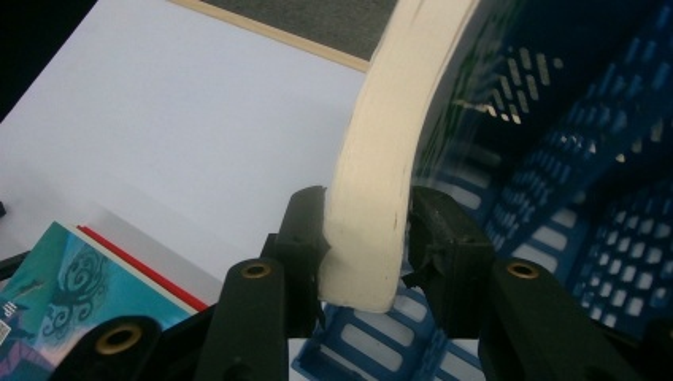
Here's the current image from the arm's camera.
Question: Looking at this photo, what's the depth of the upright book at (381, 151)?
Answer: Roughly 3.2 in.

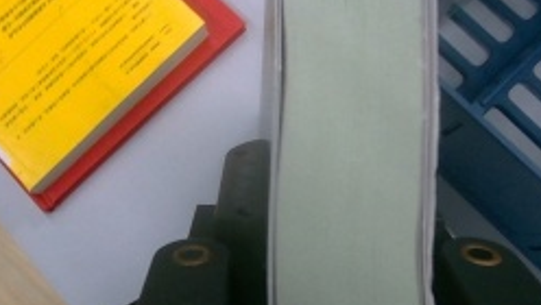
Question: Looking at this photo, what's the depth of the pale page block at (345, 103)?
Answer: Roughly 2.7 in.

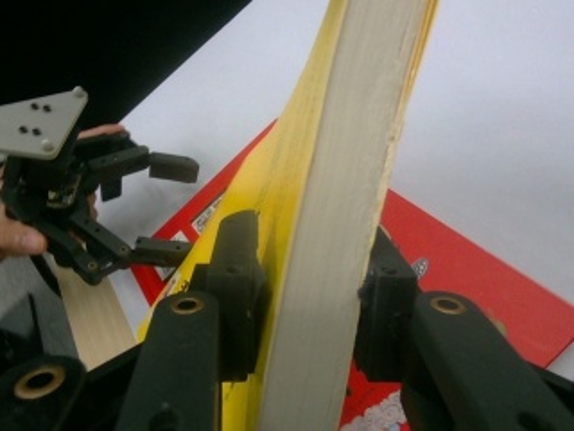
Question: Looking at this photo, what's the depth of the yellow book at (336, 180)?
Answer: Roughly 2.9 in.

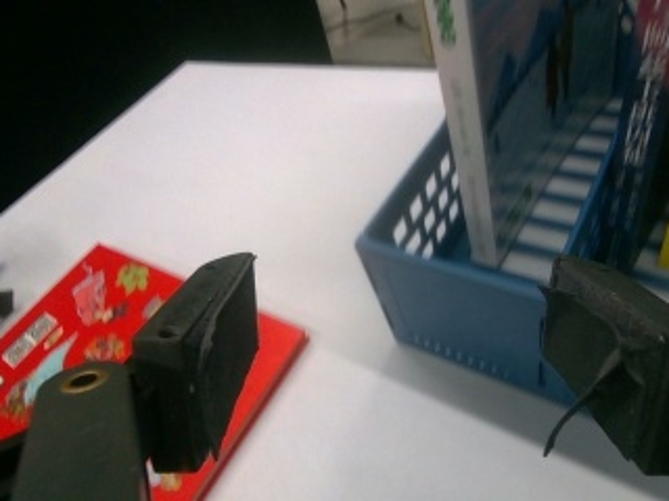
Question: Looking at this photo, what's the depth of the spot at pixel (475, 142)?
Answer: Roughly 8.2 in.

